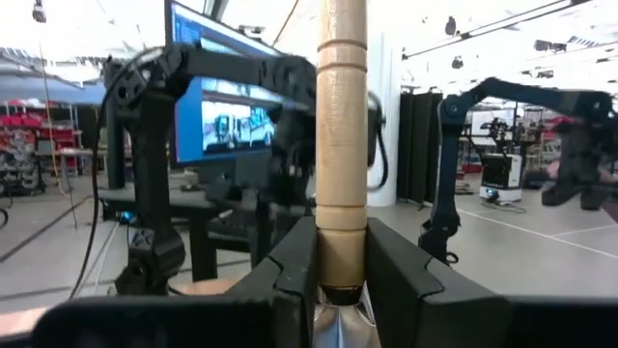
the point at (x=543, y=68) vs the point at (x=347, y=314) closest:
point at (x=347, y=314)
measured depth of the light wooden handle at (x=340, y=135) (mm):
93
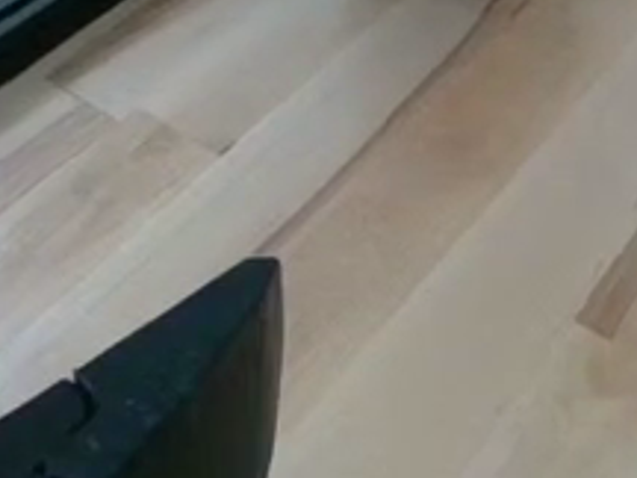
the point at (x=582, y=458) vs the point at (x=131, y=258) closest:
point at (x=582, y=458)
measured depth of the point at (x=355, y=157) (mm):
326
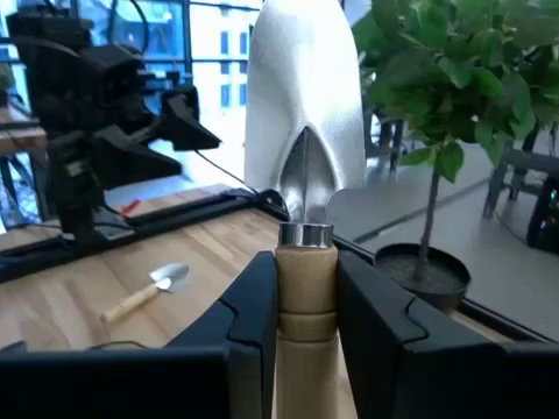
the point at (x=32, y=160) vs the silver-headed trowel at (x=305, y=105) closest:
silver-headed trowel at (x=305, y=105)
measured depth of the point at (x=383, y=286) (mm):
83
